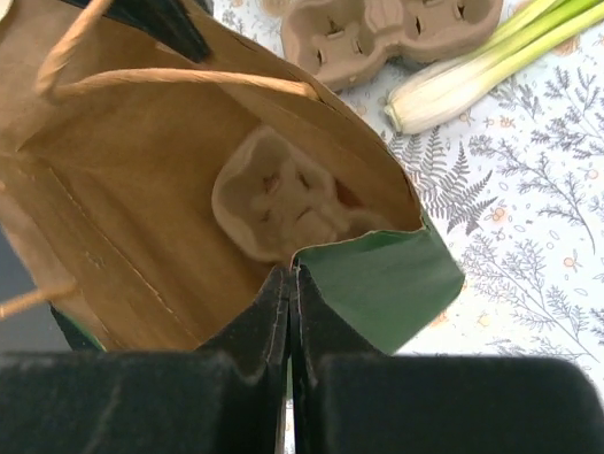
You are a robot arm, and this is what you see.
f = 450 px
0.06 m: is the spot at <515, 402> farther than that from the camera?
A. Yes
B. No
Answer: B.
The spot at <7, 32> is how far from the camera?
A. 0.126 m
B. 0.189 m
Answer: B.
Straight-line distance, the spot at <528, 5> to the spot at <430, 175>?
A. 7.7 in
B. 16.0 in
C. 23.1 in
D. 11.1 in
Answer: A.
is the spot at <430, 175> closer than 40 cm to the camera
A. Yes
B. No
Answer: B.
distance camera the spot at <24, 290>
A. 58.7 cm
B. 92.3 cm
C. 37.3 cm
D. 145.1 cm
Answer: A.
